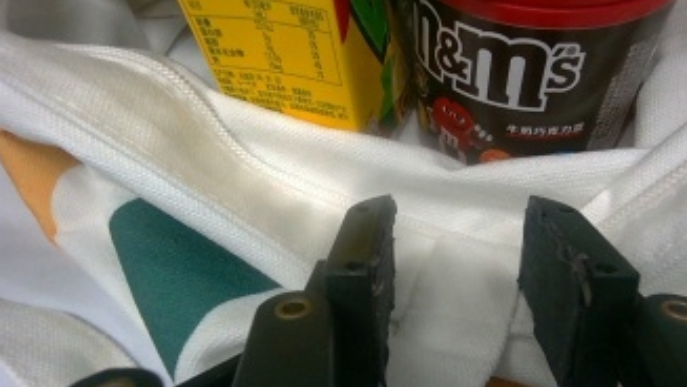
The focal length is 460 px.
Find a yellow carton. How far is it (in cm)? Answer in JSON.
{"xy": [288, 22], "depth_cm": 10.2}
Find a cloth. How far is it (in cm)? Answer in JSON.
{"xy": [103, 110], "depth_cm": 10.3}
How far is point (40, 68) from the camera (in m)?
0.100
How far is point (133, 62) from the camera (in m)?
0.116
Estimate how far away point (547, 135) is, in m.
0.116
